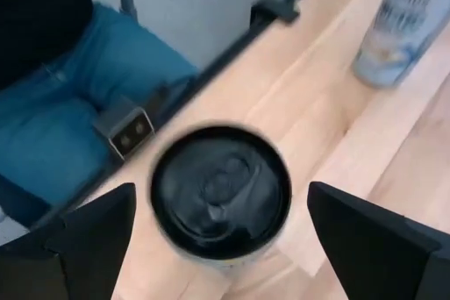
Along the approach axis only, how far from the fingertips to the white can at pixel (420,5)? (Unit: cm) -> The white can at pixel (420,5) is 15.6 centimetres ahead.
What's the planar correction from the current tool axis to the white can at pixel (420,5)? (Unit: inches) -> Aligning the claw with the white can at pixel (420,5) in the gripper frame takes 6.6 inches to the right and 3.1 inches up.
